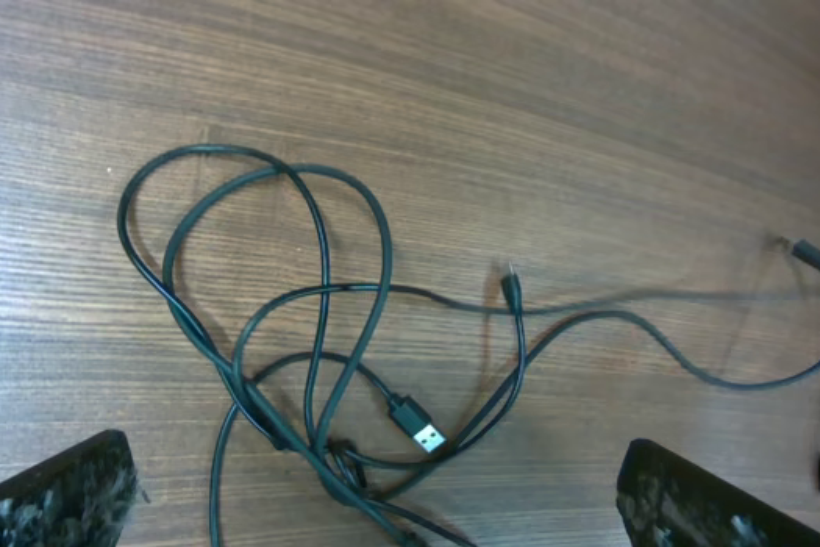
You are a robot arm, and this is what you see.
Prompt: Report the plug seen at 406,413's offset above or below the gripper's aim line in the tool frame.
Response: down: 97 mm

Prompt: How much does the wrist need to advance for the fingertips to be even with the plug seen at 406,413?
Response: around 127 mm

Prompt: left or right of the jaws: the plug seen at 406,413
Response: right

